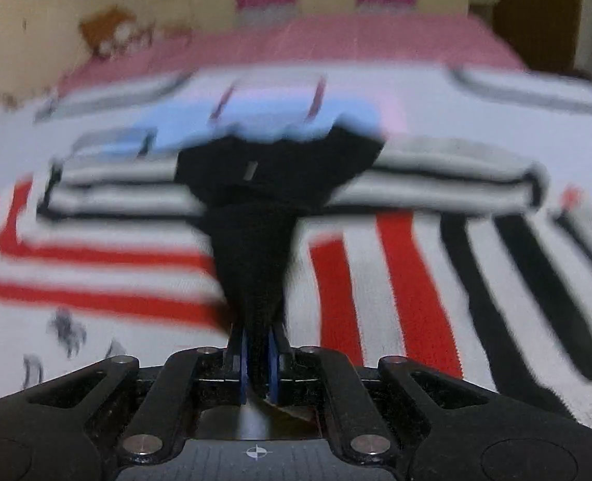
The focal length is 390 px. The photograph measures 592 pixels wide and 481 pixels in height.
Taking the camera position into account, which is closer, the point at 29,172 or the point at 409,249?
the point at 409,249

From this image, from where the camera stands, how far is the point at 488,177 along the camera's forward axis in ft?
0.85

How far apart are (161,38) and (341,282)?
2063 mm

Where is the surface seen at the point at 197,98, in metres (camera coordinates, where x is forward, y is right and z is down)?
(0.419, -0.112, -0.165)

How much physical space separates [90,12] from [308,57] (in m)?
1.26

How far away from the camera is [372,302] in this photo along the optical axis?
194 millimetres

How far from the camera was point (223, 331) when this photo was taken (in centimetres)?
18.9

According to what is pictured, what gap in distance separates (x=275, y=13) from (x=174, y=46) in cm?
81.6

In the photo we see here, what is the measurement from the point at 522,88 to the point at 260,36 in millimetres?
1489

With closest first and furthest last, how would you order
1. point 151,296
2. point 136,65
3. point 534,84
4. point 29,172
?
point 151,296, point 29,172, point 534,84, point 136,65

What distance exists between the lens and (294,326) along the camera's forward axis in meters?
0.19

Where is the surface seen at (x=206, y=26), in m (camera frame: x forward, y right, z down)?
(2.256, -0.567, -1.427)

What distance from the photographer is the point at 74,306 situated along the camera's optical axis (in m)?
0.20

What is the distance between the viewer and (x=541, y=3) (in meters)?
2.14

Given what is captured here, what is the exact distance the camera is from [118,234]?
0.823 ft

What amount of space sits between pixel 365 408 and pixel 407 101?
357 mm

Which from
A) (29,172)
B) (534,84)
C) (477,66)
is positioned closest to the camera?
(29,172)

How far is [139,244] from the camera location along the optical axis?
0.795 feet

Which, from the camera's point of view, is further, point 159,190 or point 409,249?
point 159,190

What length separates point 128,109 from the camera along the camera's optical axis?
42.4cm

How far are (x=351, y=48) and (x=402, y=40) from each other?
9.09 inches

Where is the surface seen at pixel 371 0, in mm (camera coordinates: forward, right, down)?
(2061, 506, -1490)

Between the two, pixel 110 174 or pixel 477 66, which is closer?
pixel 110 174
